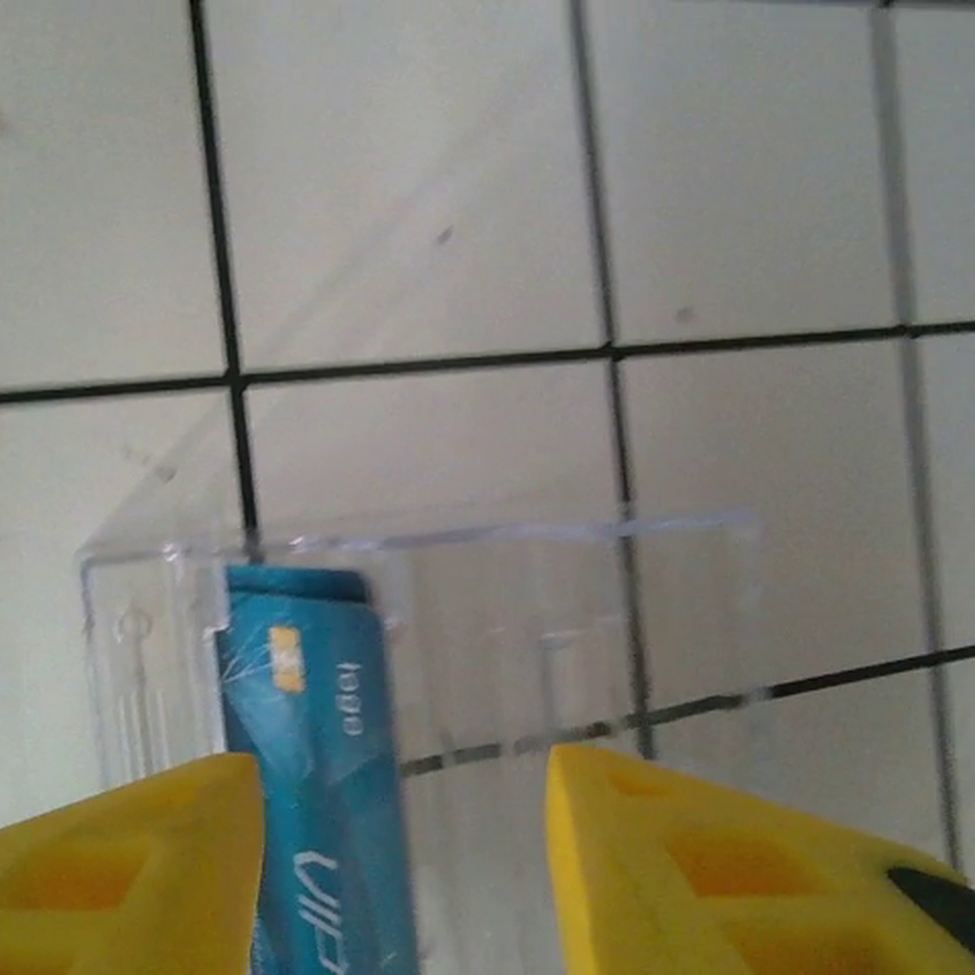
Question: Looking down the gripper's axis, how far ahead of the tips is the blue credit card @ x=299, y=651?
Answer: 40 millimetres

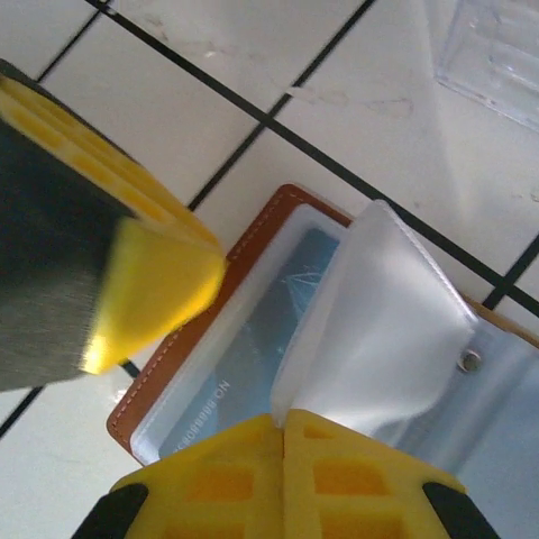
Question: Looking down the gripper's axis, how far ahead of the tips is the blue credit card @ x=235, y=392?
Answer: 43 millimetres

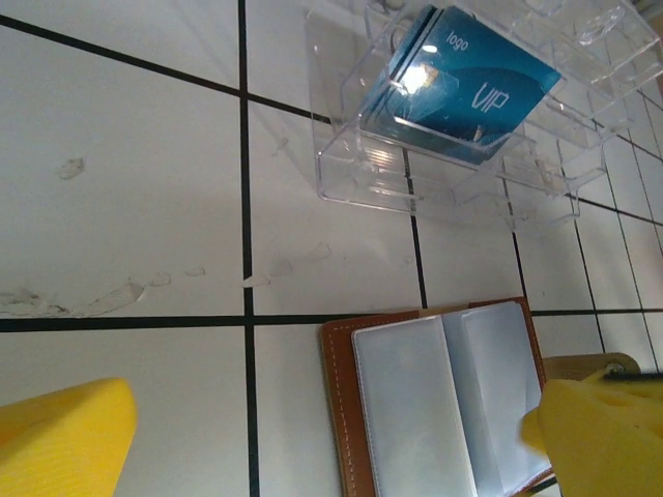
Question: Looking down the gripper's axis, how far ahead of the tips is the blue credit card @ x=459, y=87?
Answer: 124 millimetres

